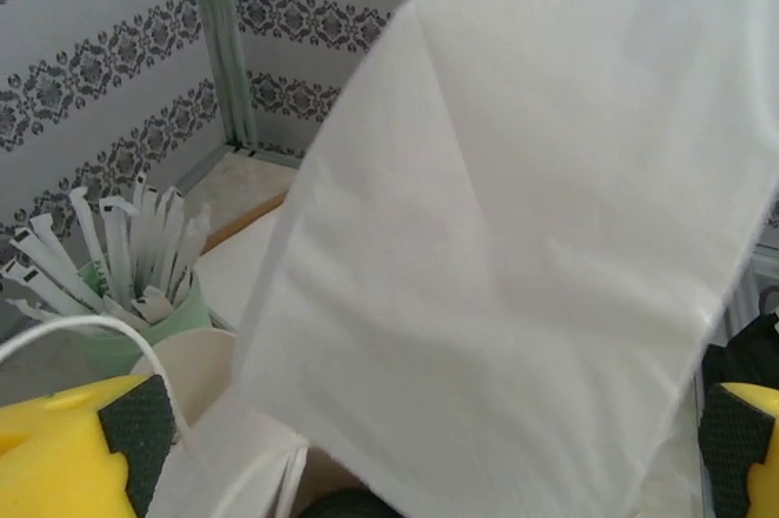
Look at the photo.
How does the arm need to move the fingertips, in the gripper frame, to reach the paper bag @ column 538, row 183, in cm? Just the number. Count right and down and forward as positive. [+2.8, -1.4, +6.7]
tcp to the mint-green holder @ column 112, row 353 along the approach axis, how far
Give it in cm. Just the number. 25.6
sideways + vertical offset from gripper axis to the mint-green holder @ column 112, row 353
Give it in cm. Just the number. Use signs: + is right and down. [-25.2, +21.3]
